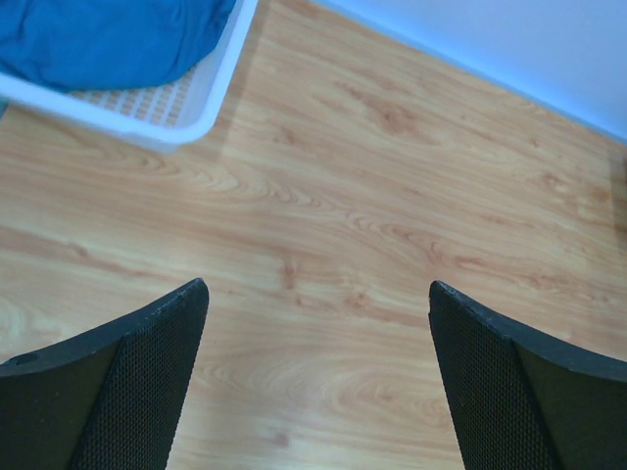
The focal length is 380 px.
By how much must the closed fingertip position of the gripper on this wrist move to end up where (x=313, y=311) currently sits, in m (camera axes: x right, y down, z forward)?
(-0.007, 0.063, 0.284)

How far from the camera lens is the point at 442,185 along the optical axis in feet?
1.813

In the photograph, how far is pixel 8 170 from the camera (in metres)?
0.368

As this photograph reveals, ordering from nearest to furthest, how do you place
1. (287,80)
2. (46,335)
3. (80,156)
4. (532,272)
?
1. (46,335)
2. (80,156)
3. (287,80)
4. (532,272)

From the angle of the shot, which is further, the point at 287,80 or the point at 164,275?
the point at 287,80

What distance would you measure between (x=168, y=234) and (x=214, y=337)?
0.118 m

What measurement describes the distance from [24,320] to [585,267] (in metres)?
0.742

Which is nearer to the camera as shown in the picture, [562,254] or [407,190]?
[407,190]

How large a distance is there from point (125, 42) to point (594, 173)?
765 mm

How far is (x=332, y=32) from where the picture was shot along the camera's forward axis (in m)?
0.565

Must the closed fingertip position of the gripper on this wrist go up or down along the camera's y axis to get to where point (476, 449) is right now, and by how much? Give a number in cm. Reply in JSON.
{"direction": "down", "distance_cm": 3.8}

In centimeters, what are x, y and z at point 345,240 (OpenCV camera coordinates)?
(3.1, 0.3, 47.3)

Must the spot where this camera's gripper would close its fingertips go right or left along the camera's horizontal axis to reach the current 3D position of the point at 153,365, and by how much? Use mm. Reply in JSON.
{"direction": "left", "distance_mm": 43}

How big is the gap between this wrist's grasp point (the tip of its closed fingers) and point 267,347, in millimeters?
278

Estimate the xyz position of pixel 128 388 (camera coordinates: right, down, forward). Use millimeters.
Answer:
(-44, 35, 88)

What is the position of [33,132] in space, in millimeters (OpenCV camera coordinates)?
(-293, -108, 386)

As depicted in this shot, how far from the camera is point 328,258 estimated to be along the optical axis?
0.459 meters

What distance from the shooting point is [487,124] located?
2.047 feet

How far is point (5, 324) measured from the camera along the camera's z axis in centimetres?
33.3

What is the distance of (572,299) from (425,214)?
0.275 m

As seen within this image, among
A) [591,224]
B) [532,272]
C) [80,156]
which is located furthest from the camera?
[591,224]

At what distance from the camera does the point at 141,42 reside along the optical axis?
0.414 meters

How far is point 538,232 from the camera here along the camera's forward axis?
0.593 meters

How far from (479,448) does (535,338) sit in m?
0.036

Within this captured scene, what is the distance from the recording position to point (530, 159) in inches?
25.05

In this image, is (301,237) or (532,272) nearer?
(301,237)

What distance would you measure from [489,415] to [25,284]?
0.401 m
